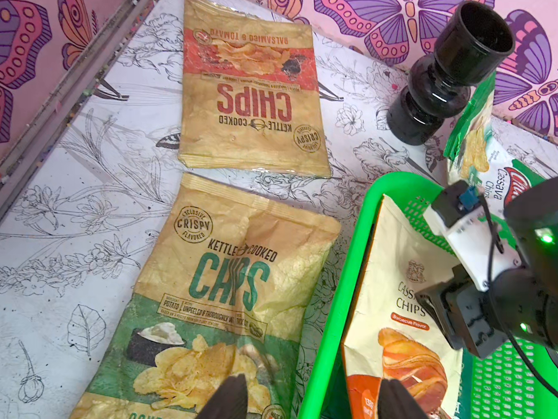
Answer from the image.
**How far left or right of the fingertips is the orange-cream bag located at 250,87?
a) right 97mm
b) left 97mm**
b

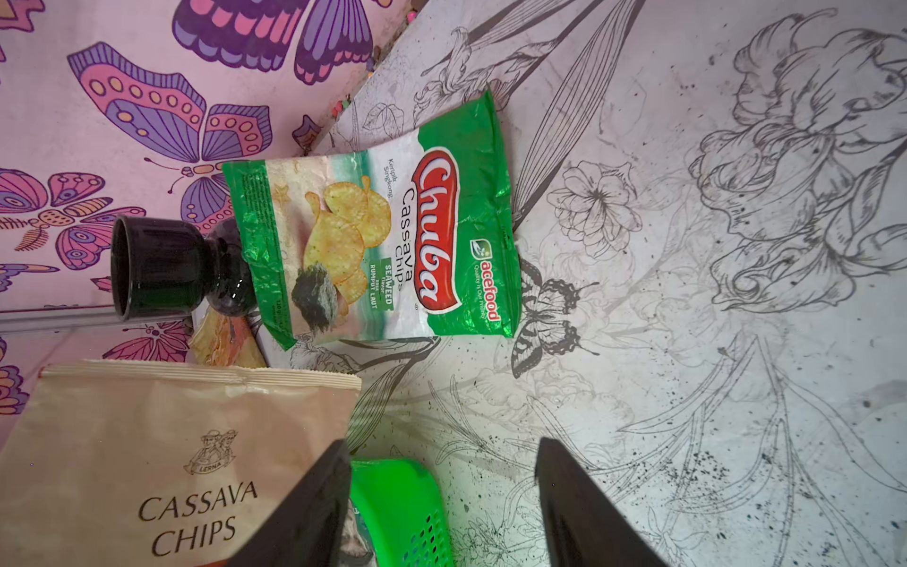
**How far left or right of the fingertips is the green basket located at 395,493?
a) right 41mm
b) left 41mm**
b

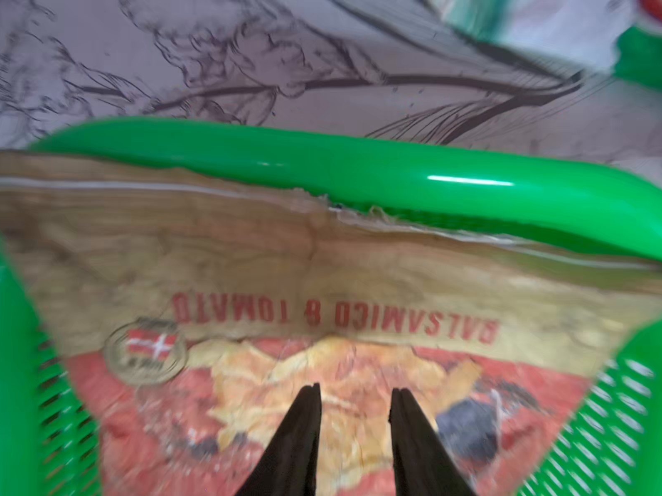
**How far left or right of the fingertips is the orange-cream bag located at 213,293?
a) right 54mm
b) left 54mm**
b

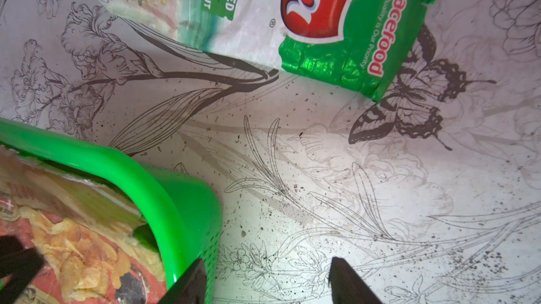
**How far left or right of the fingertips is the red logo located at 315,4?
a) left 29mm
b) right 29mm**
b

